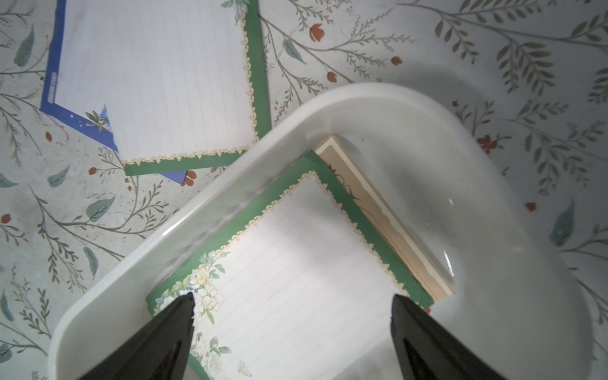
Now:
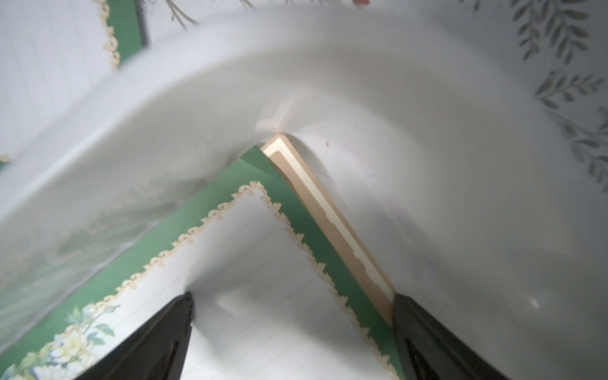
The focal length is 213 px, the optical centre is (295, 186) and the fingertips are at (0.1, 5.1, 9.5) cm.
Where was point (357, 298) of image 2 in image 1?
[380, 244]
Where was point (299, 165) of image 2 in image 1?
[344, 154]
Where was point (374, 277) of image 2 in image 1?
[396, 226]
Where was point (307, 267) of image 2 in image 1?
[345, 225]
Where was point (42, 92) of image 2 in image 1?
[210, 116]
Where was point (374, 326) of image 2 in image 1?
[392, 262]
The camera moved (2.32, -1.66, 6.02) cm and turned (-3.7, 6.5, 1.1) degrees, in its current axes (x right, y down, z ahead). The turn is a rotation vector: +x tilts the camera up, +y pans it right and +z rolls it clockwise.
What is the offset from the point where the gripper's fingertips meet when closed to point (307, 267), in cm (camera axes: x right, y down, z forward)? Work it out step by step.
Match in image 1: (345, 225)
Lens distortion: small
Corrected for the turn = (345, 225) rotated by (3.7, -6.5, -1.1) degrees = (320, 210)
Parallax in y = 210 - 267 = -57 px
Pixels from centre = 210 - 186 = 24 px
Depth = (focal length × move down - pixels from centre × move ahead) / parallax = (213 × (-1.66) - 24 × 6.02) / (-57) = (-353.58 - 144.48) / (-57) = -498.06 / (-57) = 8.7 cm
Right of the camera ≈ 0.5 cm
Down from the camera ≈ 3.1 cm
Offset = (right, down, depth) - fingertips = (0.5, 3.1, 8.7) - (0.1, 5.1, 9.5) = (0.4, -2.0, -0.8) cm
Between the fingers? no
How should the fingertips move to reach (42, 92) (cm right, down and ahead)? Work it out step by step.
Match in image 1: (210, 116)
Lens distortion: small
Corrected for the turn = (210, 116) rotated by (3.7, -6.5, -1.1) degrees = (176, 98)
Parallax in x = 176 - 42 = 134 px
Pixels from centre = 176 - 295 = -119 px
Depth = (focal length × move right - pixels from centre × move ahead) / parallax = (213 × 2.32 - (-119) × 6.02) / 134 = (494.16 - (-716.38)) / 134 = 1210.54 / 134 = 9.0 cm
Right of the camera ≈ -10.7 cm
Down from the camera ≈ -3.7 cm
Offset = (right, down, depth) - fingertips = (-10.7, -3.7, 9.0) - (0.1, 5.1, 9.5) = (-10.8, -8.8, -0.5) cm
Between the fingers? no
